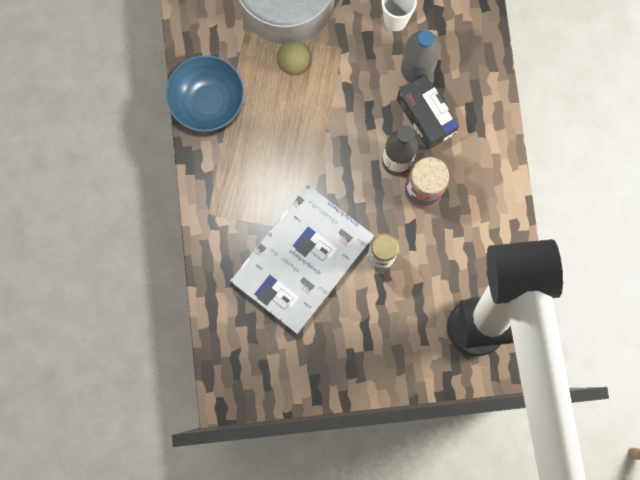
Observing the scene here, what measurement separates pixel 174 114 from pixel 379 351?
613mm

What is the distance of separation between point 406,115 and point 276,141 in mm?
266

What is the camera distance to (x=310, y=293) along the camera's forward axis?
210.7 cm

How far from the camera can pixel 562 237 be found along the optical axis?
9.107 ft

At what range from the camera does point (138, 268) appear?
2.767 meters

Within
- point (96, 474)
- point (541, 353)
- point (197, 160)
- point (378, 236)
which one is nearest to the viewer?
point (541, 353)

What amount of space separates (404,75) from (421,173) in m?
0.270

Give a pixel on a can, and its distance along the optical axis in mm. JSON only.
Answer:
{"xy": [383, 251], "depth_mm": 2008}

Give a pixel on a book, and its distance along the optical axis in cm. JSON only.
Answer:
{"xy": [302, 258], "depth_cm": 211.7}

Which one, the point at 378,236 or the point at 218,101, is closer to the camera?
the point at 378,236

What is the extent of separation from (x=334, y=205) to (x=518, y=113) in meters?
0.417

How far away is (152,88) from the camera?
2834 millimetres

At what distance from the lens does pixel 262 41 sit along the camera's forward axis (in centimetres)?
220.4

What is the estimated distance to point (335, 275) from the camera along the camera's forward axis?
2.112 m

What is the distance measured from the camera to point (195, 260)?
2141 millimetres

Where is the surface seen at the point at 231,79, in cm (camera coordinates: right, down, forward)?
(-17.7, -32.0, 216.7)

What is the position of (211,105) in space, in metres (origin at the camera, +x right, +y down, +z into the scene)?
(-0.218, -0.270, 2.181)

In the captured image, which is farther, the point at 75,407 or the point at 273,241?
the point at 75,407

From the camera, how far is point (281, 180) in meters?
2.163
